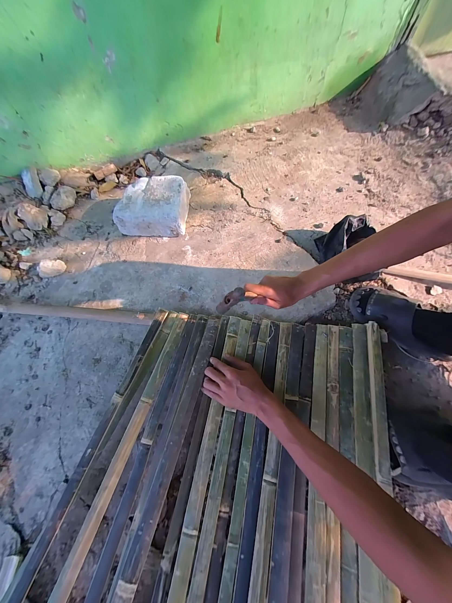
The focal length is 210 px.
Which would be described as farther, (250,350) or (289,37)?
(289,37)

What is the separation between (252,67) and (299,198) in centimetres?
50.2

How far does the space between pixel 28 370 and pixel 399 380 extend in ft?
3.383

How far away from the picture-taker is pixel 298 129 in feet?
2.893

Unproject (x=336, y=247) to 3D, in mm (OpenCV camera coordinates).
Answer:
(339, -165, 629)

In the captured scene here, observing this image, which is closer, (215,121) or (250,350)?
(250,350)

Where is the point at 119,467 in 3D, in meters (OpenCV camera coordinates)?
(-0.227, 0.353, 0.436)

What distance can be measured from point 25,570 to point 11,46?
1.245 meters

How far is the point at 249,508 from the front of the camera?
0.395 m

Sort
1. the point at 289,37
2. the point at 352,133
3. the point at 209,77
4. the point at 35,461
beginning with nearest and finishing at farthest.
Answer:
1. the point at 35,461
2. the point at 289,37
3. the point at 209,77
4. the point at 352,133

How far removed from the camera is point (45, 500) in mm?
474

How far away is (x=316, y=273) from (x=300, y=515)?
472 mm

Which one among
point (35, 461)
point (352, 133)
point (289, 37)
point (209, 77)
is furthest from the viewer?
point (352, 133)

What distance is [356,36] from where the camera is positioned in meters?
0.754

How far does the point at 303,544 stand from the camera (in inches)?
14.79

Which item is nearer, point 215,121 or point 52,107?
point 52,107

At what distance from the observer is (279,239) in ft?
2.250

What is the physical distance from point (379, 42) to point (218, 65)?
631 mm

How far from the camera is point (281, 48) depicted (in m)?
0.699

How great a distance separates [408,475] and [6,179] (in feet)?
5.203

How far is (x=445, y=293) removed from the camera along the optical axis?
0.611m

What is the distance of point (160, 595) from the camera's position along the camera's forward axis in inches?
14.38

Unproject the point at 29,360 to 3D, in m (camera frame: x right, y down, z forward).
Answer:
(-0.590, 0.176, 0.615)
